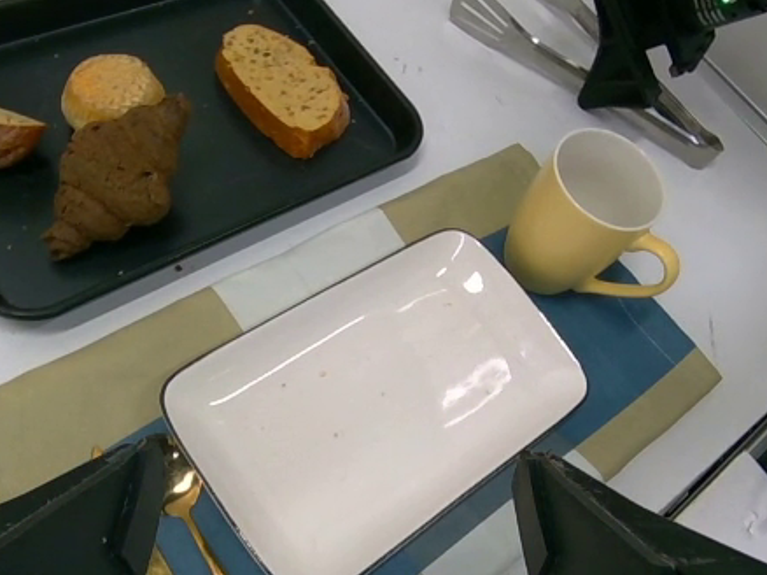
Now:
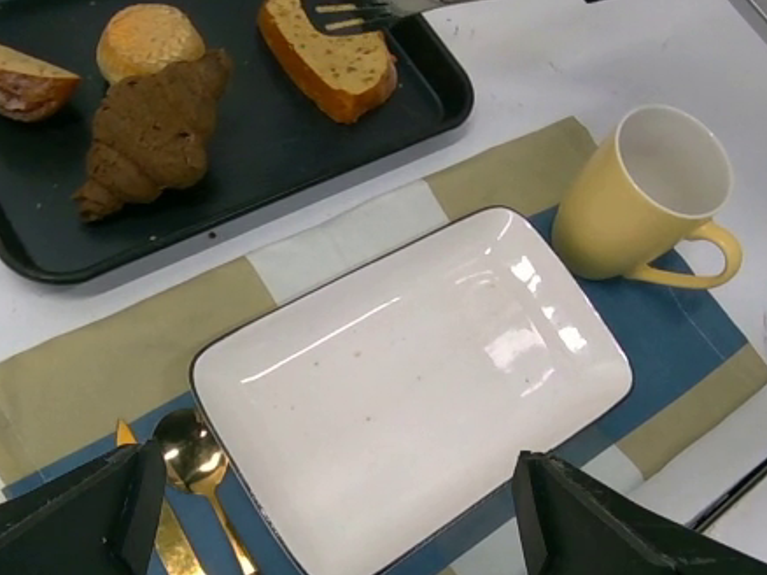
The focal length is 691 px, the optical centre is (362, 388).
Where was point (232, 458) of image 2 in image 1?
[204, 478]
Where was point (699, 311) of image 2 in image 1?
[648, 319]
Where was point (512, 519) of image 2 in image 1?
[484, 525]
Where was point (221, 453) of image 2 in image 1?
[194, 473]
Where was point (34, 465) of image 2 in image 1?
[11, 495]
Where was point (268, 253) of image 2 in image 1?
[233, 282]
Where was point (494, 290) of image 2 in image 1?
[451, 307]
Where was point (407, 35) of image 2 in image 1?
[357, 75]
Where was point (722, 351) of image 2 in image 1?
[672, 356]
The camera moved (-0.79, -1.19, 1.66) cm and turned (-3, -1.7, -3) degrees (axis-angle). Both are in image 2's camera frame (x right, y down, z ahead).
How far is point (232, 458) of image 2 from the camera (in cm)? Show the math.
Same point in image 1: (204, 478)
Lens distortion: small
Corrected for the turn = (204, 478) rotated by (3, 1.7, 3) degrees = (223, 433)
Disparity in y = 433 - 458 = -25 px
Pixels from centre = 433 - 388 = 45 px
Depth = (focal length * move down - pixels from centre * move ahead) / disparity = (691 * (-1.19) - 45 * 1.66) / (-25) = (-822.29 - 74.7) / (-25) = -896.99 / (-25) = 35.9 cm
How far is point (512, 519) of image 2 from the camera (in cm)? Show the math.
Same point in image 1: (484, 525)
Lens distortion: small
Corrected for the turn = (484, 525) rotated by (3, 1.7, 3) degrees = (498, 495)
Disparity in y = 495 - 519 = -24 px
Pixels from centre = 495 - 388 = 107 px
Depth = (focal length * move down - pixels from centre * move ahead) / disparity = (691 * (-1.19) - 107 * 1.66) / (-24) = (-822.29 - 177.62) / (-24) = -999.91 / (-24) = 41.7 cm
